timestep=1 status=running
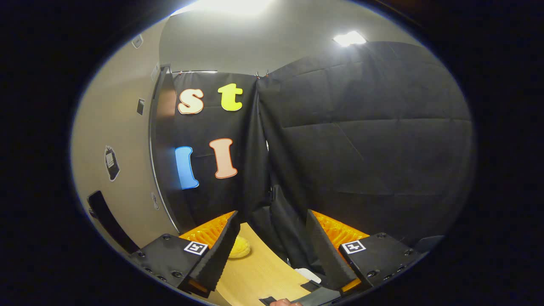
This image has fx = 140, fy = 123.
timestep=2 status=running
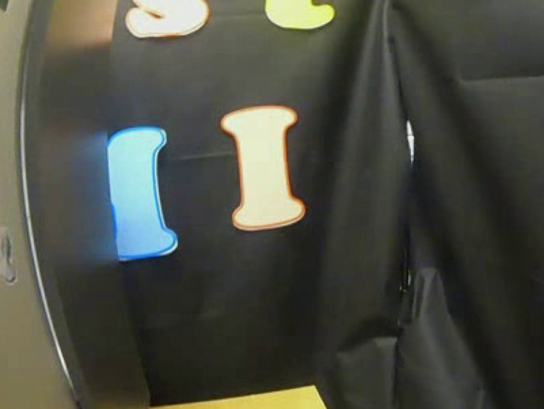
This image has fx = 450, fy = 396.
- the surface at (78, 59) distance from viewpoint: 466 millimeters.
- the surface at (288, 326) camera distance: 985 millimeters.
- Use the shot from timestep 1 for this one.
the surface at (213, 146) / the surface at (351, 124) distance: 840 millimeters.
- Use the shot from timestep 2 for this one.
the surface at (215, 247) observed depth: 936 millimeters.
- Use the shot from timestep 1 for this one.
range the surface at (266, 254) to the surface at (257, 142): 842 millimeters.
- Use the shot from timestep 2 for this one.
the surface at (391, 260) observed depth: 953 millimeters.
